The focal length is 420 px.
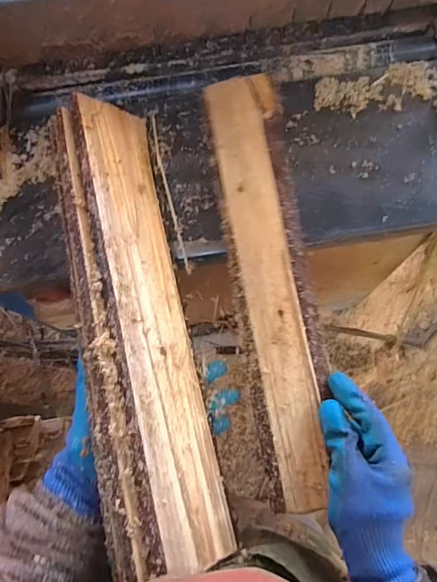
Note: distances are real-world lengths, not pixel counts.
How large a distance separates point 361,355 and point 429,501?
450mm

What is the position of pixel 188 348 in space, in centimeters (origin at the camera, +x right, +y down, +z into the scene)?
(-3.1, 5.9, 43.2)

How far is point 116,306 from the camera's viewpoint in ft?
1.282

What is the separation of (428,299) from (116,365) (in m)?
1.193

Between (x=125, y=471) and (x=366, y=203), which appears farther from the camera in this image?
(x=366, y=203)

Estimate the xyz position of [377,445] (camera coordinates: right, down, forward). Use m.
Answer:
(0.137, 0.133, 0.363)

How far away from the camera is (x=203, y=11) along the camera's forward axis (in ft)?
1.600

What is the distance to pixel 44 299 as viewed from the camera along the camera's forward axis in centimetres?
66.8

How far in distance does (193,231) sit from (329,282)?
63.2 cm

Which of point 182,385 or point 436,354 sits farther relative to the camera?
point 436,354

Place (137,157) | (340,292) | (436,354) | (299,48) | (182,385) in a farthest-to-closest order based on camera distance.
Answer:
(436,354)
(340,292)
(299,48)
(137,157)
(182,385)

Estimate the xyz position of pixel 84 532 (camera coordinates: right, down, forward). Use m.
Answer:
(-0.112, 0.202, 0.357)

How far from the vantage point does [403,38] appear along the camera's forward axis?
22.20 inches

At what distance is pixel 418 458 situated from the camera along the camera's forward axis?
124.4 centimetres

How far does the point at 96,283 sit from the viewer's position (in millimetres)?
401

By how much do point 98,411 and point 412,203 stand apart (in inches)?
16.28

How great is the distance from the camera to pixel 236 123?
1.634ft

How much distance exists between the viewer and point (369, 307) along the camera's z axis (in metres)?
1.213

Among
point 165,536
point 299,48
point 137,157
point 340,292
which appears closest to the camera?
point 165,536

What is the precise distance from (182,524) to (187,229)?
30.3 cm

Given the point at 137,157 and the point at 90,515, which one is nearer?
the point at 90,515

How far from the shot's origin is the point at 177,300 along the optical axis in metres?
0.448

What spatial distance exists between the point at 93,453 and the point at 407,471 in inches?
10.55
